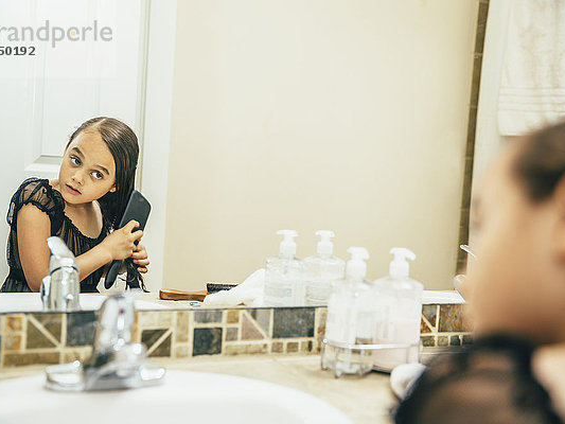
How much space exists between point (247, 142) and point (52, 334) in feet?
1.64

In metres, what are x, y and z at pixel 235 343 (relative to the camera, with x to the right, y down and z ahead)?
(-0.08, 0.23, 1.03)

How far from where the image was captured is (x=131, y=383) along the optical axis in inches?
32.0

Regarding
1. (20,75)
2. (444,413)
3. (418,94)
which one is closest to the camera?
(444,413)

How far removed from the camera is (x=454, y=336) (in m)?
1.21

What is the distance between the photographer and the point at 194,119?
1128 mm

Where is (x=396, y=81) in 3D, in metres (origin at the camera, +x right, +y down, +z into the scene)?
(0.24, -0.27, 1.25)

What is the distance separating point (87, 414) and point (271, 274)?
0.46 m

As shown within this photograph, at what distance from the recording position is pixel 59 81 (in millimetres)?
1018

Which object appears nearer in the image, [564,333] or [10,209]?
[564,333]

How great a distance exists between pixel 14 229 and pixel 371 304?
63 centimetres

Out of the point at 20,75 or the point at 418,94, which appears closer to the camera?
the point at 20,75

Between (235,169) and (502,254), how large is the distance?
2.43ft

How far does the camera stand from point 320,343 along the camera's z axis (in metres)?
1.09

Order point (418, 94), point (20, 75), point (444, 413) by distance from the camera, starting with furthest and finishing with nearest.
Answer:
point (418, 94) → point (20, 75) → point (444, 413)

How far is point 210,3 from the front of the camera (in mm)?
1124

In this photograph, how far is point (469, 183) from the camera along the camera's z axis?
4.30ft

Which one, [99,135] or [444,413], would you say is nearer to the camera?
[444,413]

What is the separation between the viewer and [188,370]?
0.94m

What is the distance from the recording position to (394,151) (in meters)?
1.26

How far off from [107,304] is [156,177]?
13.7 inches

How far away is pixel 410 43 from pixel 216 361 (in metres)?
0.75

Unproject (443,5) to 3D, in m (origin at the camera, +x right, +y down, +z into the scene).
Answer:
(0.34, -0.44, 1.28)
